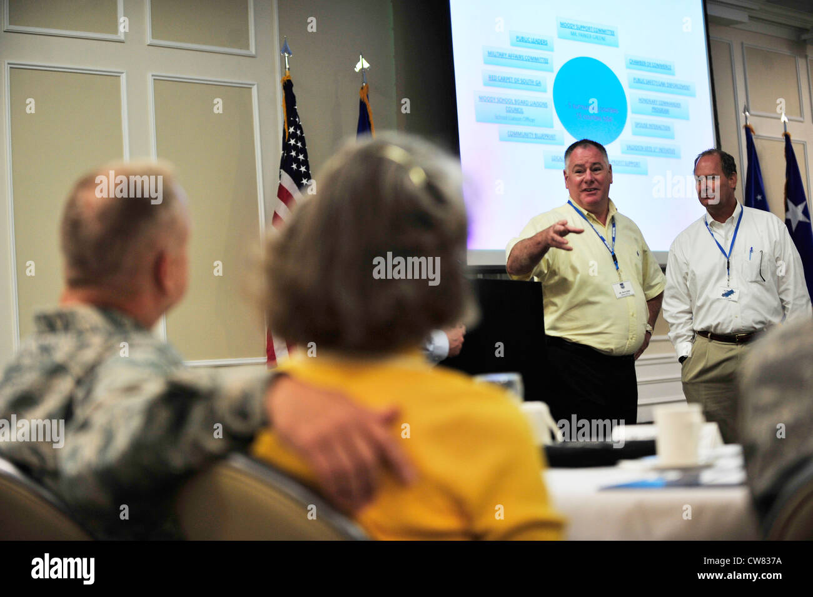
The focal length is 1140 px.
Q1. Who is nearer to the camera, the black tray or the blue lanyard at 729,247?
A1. the black tray

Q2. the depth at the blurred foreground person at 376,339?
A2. 1.44 m

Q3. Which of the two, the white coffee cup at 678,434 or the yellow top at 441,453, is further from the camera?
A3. the white coffee cup

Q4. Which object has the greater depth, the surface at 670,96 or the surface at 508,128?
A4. the surface at 670,96

